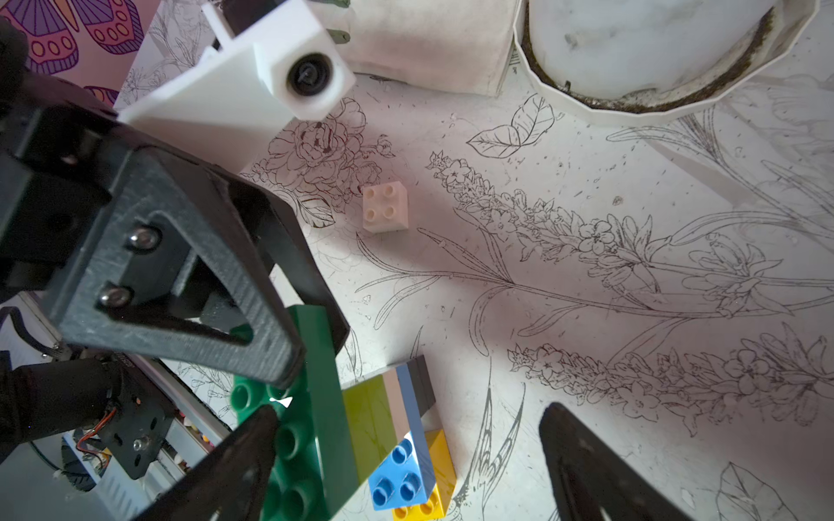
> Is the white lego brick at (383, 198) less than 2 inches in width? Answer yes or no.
yes
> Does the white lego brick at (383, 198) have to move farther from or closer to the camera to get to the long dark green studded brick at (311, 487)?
closer
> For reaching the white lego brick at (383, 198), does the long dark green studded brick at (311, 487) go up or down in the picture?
up
